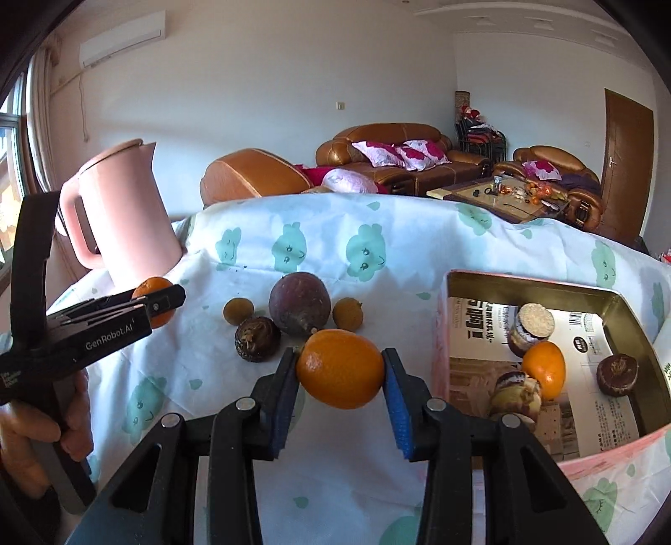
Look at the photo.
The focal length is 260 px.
the point at (149, 366) depth (cm) = 18.4
tablecloth in frame = Yes.
pink tin box pixel = (550, 294)
dark brown fruit visible = Yes.
farther of the point at (458, 82) and the point at (328, 358) = point at (458, 82)
